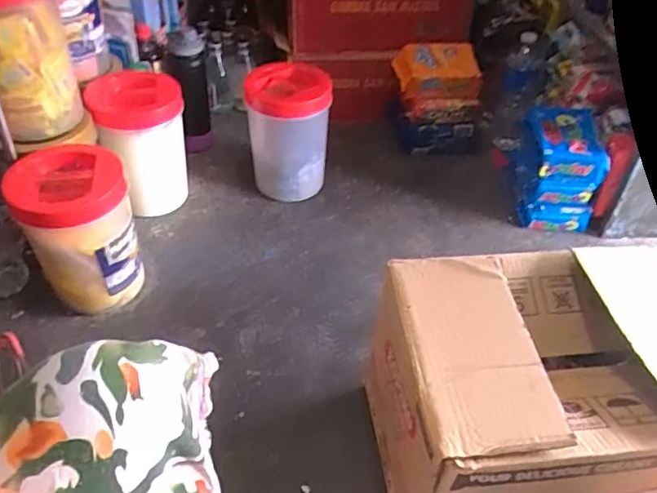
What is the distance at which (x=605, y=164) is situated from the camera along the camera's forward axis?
97.4 cm

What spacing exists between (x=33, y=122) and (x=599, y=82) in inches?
39.96

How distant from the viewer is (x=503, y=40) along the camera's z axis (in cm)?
117.6

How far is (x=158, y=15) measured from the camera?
1214 millimetres

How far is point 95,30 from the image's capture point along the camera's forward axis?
0.958 m

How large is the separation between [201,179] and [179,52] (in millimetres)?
256

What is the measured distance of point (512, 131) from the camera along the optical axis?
1263mm

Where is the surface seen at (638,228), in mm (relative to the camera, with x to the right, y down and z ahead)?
(596, -35, 1067)

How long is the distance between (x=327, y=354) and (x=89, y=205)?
416 mm

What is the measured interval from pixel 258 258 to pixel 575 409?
2.024 feet

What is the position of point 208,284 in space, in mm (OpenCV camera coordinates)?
(-215, 68, 996)

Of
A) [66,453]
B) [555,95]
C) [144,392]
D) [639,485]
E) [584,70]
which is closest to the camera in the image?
[66,453]

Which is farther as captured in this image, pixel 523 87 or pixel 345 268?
pixel 523 87

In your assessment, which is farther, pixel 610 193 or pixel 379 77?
pixel 379 77

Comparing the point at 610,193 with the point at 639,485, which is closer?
the point at 639,485

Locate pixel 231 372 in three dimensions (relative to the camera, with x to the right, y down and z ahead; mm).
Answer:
(-147, 191, 841)

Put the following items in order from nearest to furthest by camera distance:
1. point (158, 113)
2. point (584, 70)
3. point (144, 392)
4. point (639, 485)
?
1. point (144, 392)
2. point (639, 485)
3. point (158, 113)
4. point (584, 70)

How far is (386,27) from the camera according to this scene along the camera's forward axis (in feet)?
3.886

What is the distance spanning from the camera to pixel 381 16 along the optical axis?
1.158m

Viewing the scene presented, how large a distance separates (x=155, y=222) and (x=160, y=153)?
147mm

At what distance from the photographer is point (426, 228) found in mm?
1085

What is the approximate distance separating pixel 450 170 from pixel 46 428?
3.785 ft

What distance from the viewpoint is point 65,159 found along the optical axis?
32.43 inches
